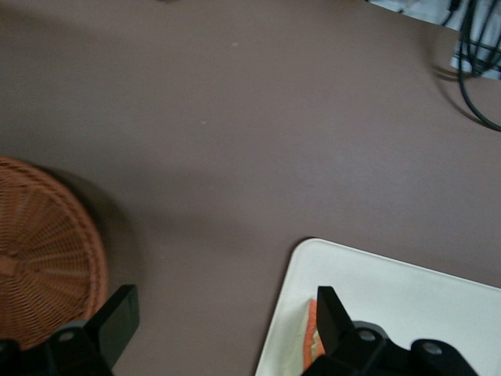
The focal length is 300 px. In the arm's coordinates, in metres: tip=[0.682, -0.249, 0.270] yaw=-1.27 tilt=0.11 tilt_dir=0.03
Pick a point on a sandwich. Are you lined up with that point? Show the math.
Sandwich: at (311, 338)
Where the gripper would land: (237, 218)
Error right in the picture ~ 0.091 m
Error up in the picture ~ -0.149 m
Picture right, in the arm's axes = (cos(yaw), sin(yaw)) = (cos(-1.27), sin(-1.27)) = (0.296, -0.955)
Picture up, in the arm's axes = (-sin(yaw), cos(yaw)) = (0.955, 0.296)
Move = error right * picture right + error up * picture up = 0.091 * (0.296, -0.955) + (-0.149) * (0.955, 0.296) = (-0.115, -0.131) m
Goal = tip + move = (0.682, -0.249) + (-0.115, -0.131) = (0.567, -0.380) m
Length of the move = sqrt((-0.115)**2 + (-0.131)**2) = 0.174 m
Lined up (within 0.02 m)? 0.174 >= 0.02, so no
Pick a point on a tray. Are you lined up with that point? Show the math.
Tray: at (399, 298)
Where the gripper would land: (237, 218)
Error right in the picture ~ 0.235 m
Error up in the picture ~ -0.123 m
Picture right, in the arm's axes = (cos(yaw), sin(yaw)) = (cos(-1.27), sin(-1.27)) = (0.296, -0.955)
Picture up, in the arm's axes = (-sin(yaw), cos(yaw)) = (0.955, 0.296)
Move = error right * picture right + error up * picture up = 0.235 * (0.296, -0.955) + (-0.123) * (0.955, 0.296) = (-0.048, -0.261) m
Goal = tip + move = (0.682, -0.249) + (-0.048, -0.261) = (0.634, -0.510) m
Length of the move = sqrt((-0.048)**2 + (-0.261)**2) = 0.265 m
Lined up (within 0.02 m)? 0.265 >= 0.02, so no
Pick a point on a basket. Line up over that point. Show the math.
Basket: at (44, 262)
Where the gripper would land: (237, 218)
Error right in the picture ~ -0.261 m
Error up in the picture ~ -0.053 m
Picture right, in the arm's axes = (cos(yaw), sin(yaw)) = (cos(-1.27), sin(-1.27)) = (0.296, -0.955)
Picture up, in the arm's axes = (-sin(yaw), cos(yaw)) = (0.955, 0.296)
Move = error right * picture right + error up * picture up = -0.261 * (0.296, -0.955) + (-0.053) * (0.955, 0.296) = (-0.128, 0.234) m
Goal = tip + move = (0.682, -0.249) + (-0.128, 0.234) = (0.554, -0.015) m
Length of the move = sqrt((-0.128)**2 + 0.234**2) = 0.267 m
Already lined up (within 0.02 m)? 0.267 >= 0.02, so no
